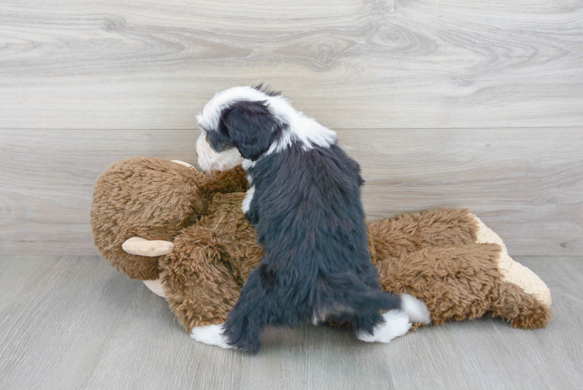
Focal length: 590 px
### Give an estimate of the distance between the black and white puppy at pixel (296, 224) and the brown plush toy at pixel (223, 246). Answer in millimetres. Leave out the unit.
135

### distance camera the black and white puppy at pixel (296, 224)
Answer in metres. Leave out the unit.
0.750

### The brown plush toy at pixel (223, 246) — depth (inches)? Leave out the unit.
32.7

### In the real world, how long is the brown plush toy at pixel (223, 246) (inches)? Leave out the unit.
26.0

